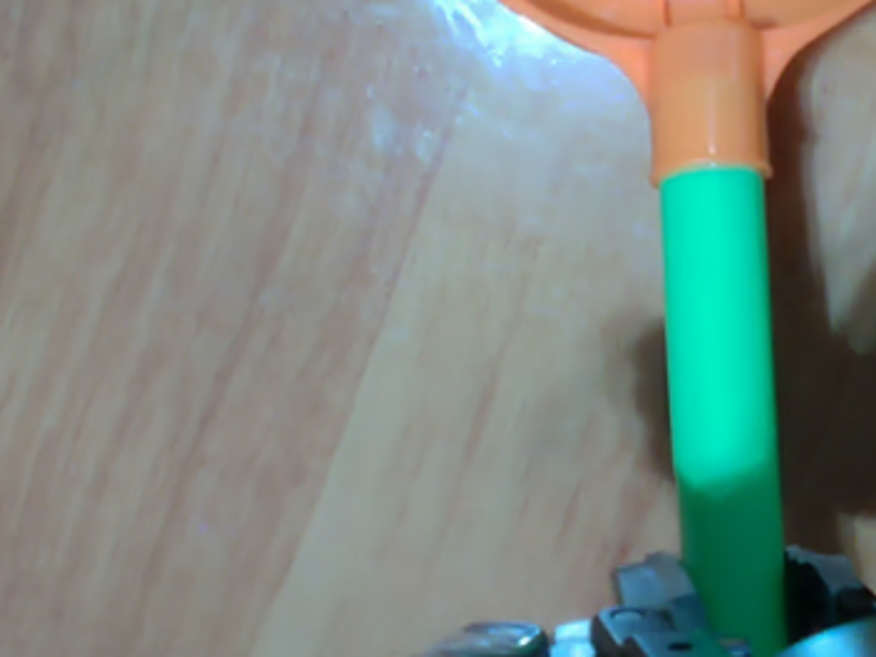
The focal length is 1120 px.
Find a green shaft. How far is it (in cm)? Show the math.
Pixel: (710, 199)
Edge pixels: (670, 416), (772, 411)
Span in the image = sqrt((772 - 670)^2 + (416 - 411)^2) = 102 px
True span ≈ 1.6 cm
Depth = focal length * true span / span in the image = 1120 * 1.6 / 102 = 17.6 cm
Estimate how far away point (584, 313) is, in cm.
28.5
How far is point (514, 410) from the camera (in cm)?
29.5
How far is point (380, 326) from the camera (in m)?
0.295
